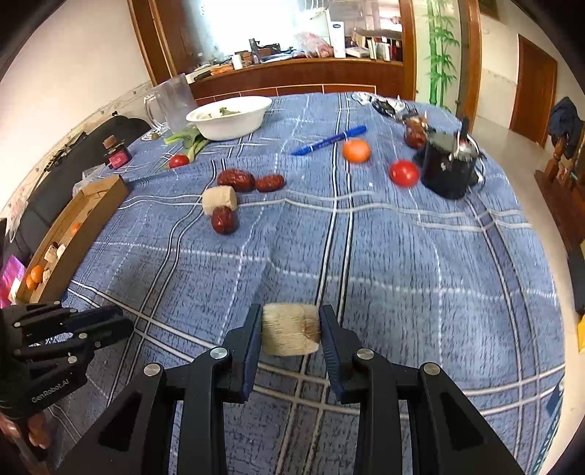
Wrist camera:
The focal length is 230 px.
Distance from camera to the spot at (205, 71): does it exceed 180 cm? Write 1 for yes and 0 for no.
0
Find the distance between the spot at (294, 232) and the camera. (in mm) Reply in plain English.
Seen from the camera, the spot at (294, 232) lies at a depth of 189 mm.
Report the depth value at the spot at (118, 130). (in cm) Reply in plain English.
The distance between the lens and the spot at (118, 130) is 92.9 cm.
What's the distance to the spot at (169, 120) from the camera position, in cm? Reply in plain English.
Measured from the camera, the spot at (169, 120) is 39.1 cm away.
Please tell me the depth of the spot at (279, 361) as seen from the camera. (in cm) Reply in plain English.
In this image, the depth of the spot at (279, 361) is roughly 12.7 cm.
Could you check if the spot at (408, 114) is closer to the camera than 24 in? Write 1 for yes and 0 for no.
1
